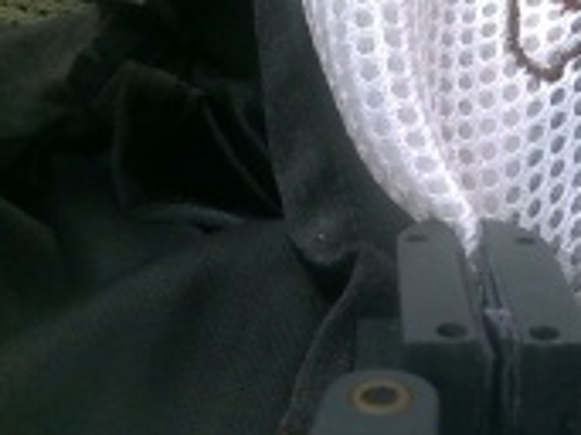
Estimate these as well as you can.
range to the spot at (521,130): 13.1 centimetres
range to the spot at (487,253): 9.7 centimetres
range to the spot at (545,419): 7.5 centimetres
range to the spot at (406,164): 12.3 centimetres
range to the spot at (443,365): 7.7 centimetres
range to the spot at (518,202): 12.9 centimetres
